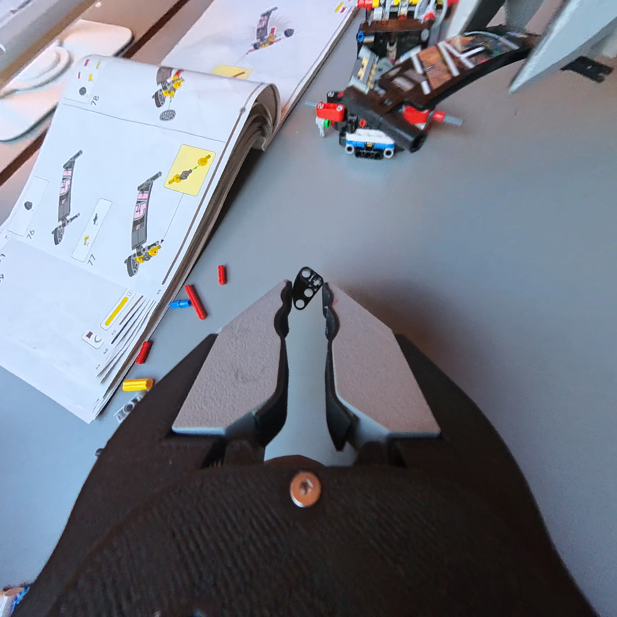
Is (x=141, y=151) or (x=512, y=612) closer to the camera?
(x=512, y=612)

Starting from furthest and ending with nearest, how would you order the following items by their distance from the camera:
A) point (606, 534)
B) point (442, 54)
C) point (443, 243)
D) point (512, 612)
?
point (443, 243) > point (606, 534) > point (442, 54) > point (512, 612)

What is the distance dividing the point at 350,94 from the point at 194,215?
140mm

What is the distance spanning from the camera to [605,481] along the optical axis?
12.5cm

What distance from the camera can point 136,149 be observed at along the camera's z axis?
0.708 ft

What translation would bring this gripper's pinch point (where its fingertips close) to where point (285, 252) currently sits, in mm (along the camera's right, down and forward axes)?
(-17, -28, 45)

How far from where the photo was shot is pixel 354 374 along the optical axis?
79mm

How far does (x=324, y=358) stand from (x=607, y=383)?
6.04 inches

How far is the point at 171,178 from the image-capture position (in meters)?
0.204

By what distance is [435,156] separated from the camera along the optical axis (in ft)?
0.690

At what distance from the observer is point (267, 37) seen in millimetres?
300

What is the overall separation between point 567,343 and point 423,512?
0.541 ft

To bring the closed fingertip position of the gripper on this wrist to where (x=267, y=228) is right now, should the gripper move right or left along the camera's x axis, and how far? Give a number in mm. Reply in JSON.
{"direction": "left", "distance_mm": 33}

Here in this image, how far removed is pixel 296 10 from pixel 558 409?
47.2cm

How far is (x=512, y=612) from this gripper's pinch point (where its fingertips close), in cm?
13.2

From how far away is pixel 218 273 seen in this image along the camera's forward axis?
193mm

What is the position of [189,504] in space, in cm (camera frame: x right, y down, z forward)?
(-2.2, 3.6, 4.8)

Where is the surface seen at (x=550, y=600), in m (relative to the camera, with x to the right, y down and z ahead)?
(0.037, 0.044, 0.039)

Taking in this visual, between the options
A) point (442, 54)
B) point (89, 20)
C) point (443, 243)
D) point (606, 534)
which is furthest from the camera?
point (89, 20)

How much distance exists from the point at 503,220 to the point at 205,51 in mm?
373

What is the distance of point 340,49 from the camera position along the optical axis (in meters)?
0.279

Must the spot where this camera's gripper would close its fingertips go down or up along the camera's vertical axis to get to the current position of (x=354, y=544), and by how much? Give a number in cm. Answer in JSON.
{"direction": "down", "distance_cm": 5.4}

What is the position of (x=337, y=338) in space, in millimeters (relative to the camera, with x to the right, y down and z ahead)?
(10, 11, 93)

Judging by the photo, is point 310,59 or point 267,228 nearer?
point 267,228

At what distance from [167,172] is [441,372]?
0.236 m

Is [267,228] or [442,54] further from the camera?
[267,228]

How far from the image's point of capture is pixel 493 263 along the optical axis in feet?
0.565
